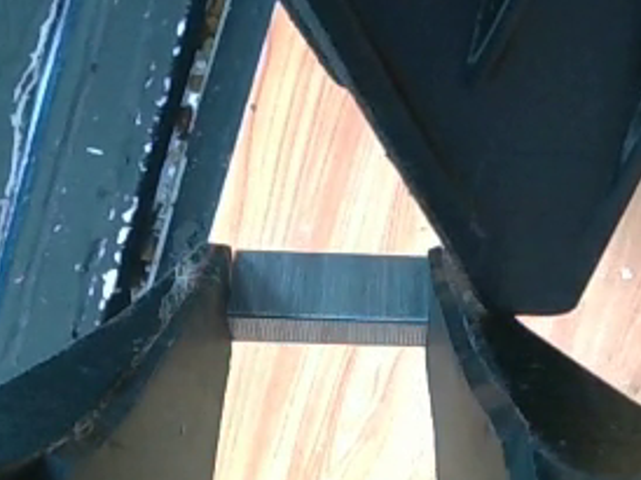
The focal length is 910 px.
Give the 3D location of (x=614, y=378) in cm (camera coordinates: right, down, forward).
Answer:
(7.5, 3.5, 23.3)

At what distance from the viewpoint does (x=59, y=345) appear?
0.358 metres

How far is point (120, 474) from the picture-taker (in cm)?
8.3

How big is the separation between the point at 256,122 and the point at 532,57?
0.221 metres

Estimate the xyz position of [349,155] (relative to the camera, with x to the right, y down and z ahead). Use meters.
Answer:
(0.009, -0.026, 0.283)

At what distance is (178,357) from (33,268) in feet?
0.909

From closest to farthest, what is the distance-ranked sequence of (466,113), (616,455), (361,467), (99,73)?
(616,455)
(466,113)
(361,467)
(99,73)

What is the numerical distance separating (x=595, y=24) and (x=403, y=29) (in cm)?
2.1

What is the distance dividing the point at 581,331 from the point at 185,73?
17.2 centimetres

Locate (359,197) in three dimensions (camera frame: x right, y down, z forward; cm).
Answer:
(1.2, -1.3, 28.0)

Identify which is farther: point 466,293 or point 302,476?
point 302,476

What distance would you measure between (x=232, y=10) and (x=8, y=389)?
24.8cm

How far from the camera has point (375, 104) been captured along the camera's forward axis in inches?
3.38

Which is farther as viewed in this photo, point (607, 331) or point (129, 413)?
point (607, 331)

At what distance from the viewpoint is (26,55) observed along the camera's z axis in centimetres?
37.2

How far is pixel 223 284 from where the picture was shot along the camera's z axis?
14.0 cm

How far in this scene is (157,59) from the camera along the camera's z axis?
33.4cm

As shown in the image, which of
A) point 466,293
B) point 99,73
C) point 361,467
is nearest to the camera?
point 466,293

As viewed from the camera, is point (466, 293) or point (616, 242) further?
point (616, 242)

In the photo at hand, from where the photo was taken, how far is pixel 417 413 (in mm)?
266

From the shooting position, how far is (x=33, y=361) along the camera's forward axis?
1.199 feet

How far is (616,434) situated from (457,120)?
33 millimetres

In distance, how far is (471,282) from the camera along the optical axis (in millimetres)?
104
